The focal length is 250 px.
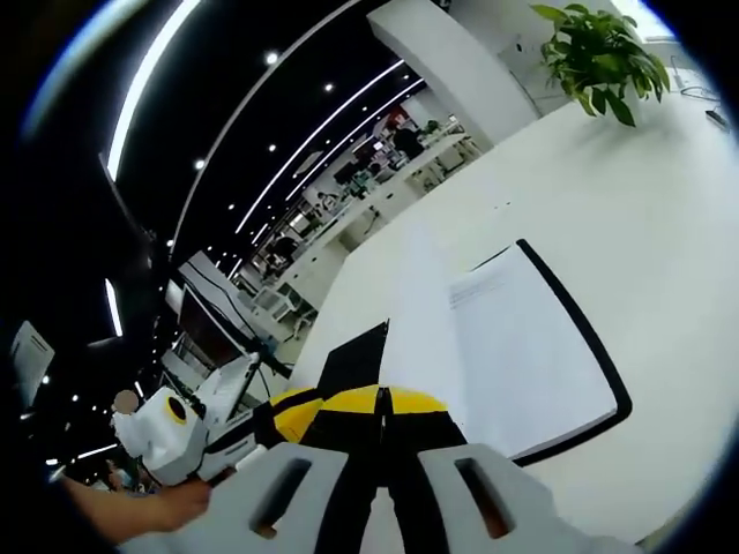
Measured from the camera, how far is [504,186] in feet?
1.771

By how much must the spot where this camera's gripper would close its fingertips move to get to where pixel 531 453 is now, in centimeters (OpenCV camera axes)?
(12.5, 8.2, 1.2)

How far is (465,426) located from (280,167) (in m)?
5.697

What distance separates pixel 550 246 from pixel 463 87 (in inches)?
102.27

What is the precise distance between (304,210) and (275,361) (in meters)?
5.743

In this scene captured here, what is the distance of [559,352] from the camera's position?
0.177 meters

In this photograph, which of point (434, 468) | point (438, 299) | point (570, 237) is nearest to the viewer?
point (434, 468)

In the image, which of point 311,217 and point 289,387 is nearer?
point 289,387

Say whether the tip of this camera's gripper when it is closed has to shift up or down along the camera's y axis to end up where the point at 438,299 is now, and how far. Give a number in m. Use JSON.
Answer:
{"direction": "up", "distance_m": 0.035}

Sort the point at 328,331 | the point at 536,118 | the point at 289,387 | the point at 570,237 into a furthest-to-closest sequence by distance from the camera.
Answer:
the point at 536,118, the point at 328,331, the point at 289,387, the point at 570,237

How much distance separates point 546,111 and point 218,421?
3984mm

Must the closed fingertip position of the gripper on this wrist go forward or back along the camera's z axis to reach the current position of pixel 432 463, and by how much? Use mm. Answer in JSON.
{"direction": "back", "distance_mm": 74}

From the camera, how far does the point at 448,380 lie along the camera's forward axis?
0.862 feet

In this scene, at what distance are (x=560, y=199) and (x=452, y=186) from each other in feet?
1.875

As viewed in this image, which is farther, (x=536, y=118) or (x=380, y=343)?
(x=536, y=118)

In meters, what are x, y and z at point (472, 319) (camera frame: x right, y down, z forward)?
(0.126, 0.048, 0.306)

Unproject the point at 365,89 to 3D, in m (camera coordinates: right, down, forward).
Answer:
(-0.267, -3.936, 3.789)

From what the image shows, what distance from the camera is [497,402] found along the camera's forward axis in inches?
7.68

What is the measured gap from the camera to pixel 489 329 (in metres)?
0.273

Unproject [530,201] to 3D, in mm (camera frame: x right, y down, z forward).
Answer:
(308, -167, 406)

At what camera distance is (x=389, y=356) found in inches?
15.22

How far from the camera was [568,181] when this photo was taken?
34.3 centimetres

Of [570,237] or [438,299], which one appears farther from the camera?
[438,299]

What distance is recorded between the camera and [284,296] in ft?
10.215

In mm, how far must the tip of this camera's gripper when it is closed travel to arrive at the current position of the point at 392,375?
234

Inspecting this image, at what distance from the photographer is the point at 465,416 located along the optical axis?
0.687ft

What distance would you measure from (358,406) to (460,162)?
16.538 ft
